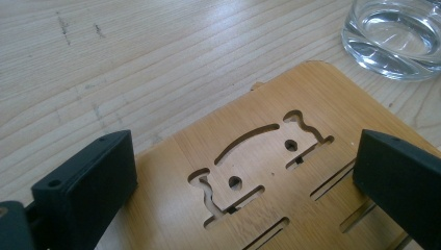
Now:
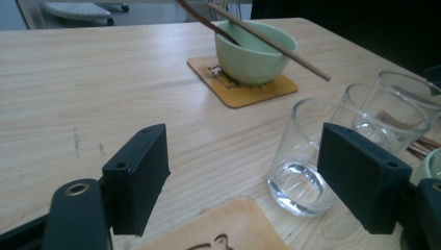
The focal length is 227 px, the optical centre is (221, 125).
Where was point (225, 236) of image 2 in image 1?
[297, 113]
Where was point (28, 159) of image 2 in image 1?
[1, 52]
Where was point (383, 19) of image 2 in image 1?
out of view
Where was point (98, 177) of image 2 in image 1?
[99, 63]
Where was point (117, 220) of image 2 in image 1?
on the gripper
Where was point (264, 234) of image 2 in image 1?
[358, 104]
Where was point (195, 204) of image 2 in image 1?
[242, 80]
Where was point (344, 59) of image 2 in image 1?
out of view
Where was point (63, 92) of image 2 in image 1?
out of view
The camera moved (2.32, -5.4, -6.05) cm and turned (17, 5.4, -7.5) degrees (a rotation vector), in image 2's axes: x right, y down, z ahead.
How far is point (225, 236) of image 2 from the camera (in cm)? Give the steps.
Same point in image 1: (297, 113)
Lens distortion: small
Corrected for the turn = (297, 113) rotated by (-17, -5.4, 7.5) degrees = (272, 190)
Shift in x = 272 - 225 = 47 px
Pixels from centre = 272 - 221 = 51 px
Depth = (focal length * move right - pixels from centre * move ahead) / shift = (227 * 2.32 - 51 * (-6.05)) / 47 = (526.64 - (-308.55)) / 47 = 835.19 / 47 = 17.8 cm
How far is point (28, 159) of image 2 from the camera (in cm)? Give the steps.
Same point in image 1: (1, 52)
Lens distortion: small
Corrected for the turn = (1, 52) rotated by (-17, -5.4, 7.5) degrees = (-19, 88)
Shift in y = 88 - 159 = -71 px
Pixels from centre = 88 - 125 = -37 px
Depth = (focal length * move down - pixels from centre * move ahead) / shift = (227 * (-5.4) - (-37) * (-6.05)) / (-71) = (-1225.8 - 223.85) / (-71) = -1449.65 / (-71) = 20.4 cm
